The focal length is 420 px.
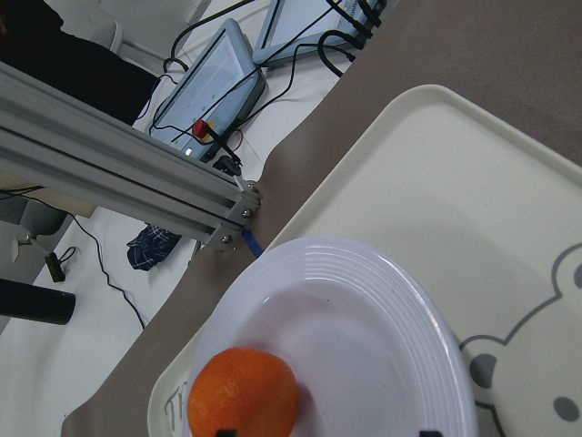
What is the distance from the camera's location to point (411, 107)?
0.305m

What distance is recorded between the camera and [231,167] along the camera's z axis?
0.630 metres

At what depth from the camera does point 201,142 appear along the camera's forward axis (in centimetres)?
68.2

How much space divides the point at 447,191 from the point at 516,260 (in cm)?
6.1

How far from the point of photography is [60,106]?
0.916 ft

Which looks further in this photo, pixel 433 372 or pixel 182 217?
pixel 182 217

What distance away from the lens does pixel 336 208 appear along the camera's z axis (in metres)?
0.326

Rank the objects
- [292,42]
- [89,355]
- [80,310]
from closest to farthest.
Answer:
[292,42] → [89,355] → [80,310]

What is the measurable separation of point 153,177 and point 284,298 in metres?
0.145

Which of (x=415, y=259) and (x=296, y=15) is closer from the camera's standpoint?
(x=415, y=259)

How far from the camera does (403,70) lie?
0.326 m

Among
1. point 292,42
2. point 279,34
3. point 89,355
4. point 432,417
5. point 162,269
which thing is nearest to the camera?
point 432,417

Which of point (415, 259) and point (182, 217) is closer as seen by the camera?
point (415, 259)

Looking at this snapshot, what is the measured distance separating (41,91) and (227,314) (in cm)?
19.8

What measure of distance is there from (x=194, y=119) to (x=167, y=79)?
29.3 centimetres

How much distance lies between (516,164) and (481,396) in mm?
129

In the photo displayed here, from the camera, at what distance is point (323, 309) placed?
27.0cm

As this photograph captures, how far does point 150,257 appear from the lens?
682 mm

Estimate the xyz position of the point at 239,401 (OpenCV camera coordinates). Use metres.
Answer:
(-0.026, 0.093, 0.211)

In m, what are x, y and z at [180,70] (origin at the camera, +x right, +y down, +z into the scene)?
(-0.247, -0.325, 0.932)

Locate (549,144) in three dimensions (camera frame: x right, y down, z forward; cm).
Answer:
(14.2, -4.0, 23.2)

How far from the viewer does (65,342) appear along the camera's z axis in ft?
2.895

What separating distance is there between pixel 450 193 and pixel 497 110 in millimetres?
58
